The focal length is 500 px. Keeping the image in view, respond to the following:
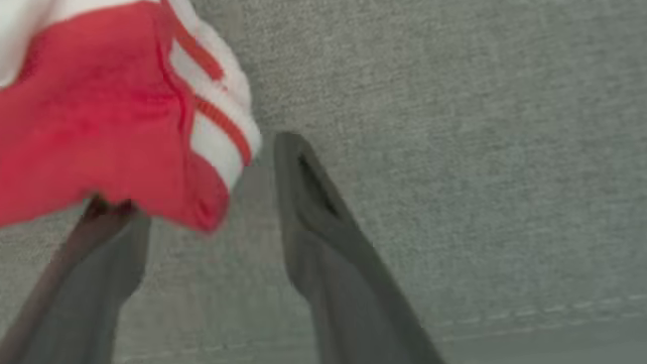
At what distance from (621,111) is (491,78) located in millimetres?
28

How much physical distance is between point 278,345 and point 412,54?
7.8 cm

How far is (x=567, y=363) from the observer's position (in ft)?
0.456

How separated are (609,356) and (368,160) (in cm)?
7.3

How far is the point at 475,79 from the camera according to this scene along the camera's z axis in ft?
0.384

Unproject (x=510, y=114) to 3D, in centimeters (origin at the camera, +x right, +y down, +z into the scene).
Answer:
(3.9, -1.5, 12.0)

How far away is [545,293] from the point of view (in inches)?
5.21

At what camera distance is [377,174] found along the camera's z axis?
4.75 inches

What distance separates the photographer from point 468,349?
0.135 m

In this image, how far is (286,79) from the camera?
11.3cm

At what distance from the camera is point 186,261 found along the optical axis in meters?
0.124

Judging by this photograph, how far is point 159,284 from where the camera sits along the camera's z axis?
0.125 m

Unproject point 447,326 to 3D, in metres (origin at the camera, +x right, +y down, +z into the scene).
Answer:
(0.028, 0.033, 0.133)

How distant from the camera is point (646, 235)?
0.129m

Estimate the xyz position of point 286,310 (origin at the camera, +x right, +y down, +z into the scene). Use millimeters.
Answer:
(-10, 31, 129)

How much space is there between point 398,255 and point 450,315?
1.9 centimetres

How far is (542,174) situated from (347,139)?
1.67 inches

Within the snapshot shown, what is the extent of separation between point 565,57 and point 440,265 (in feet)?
0.173
